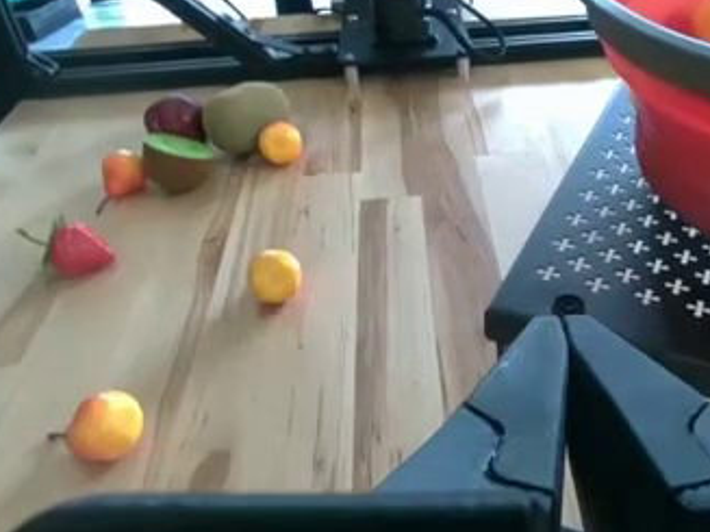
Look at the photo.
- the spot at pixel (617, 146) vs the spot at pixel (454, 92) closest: the spot at pixel (617, 146)
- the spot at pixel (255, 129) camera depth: 56.6 centimeters
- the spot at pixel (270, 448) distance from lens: 35.7 centimeters
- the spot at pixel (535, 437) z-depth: 6.6 centimeters
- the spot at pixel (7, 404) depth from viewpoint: 40.8 centimeters
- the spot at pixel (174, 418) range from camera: 38.2 centimeters
